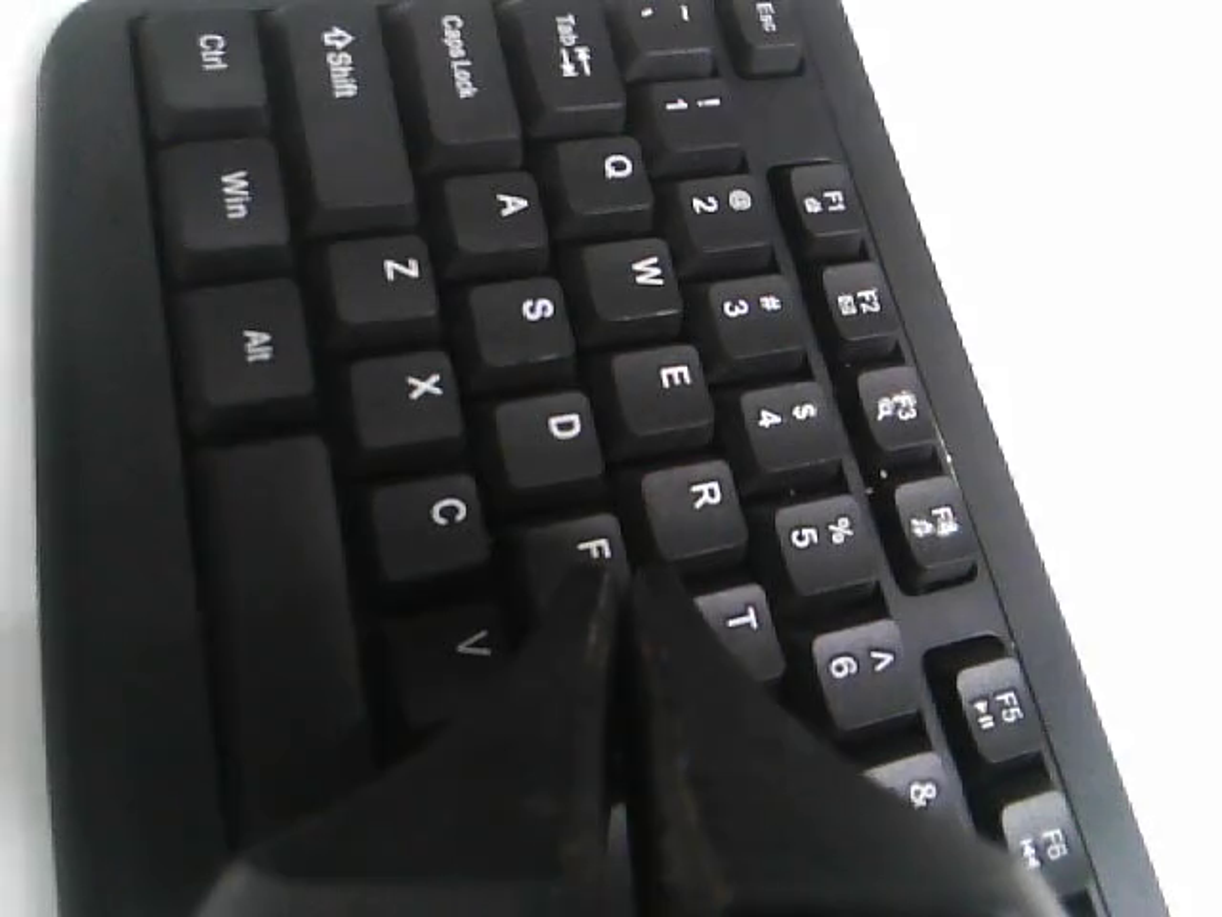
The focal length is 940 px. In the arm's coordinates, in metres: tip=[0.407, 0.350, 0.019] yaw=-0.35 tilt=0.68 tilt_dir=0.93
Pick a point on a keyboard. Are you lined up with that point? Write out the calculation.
Keyboard: at (443, 300)
Where the gripper would land if it went straight down: (601, 685)
Error right in the image: about -0.025 m
Error up in the image: about 0.056 m
Image right, in the arm's axes = (cos(yaw), sin(yaw)) = (cos(-0.35), sin(-0.35)) = (0.939, -0.343)
Image up, in the arm's axes = (-sin(yaw), cos(yaw)) = (0.343, 0.939)
Move = error right * image right + error up * image up = -0.025 * (0.939, -0.343) + 0.056 * (0.343, 0.939) = (-0.004, 0.061) m
New position = tip + move = (0.407, 0.350) + (-0.004, 0.061) = (0.403, 0.411) m
Length of the move = sqrt((-0.004)^2 + 0.061^2) = 0.061 m
Lined up (within 0.02 m)? 0.061 >= 0.02, so no
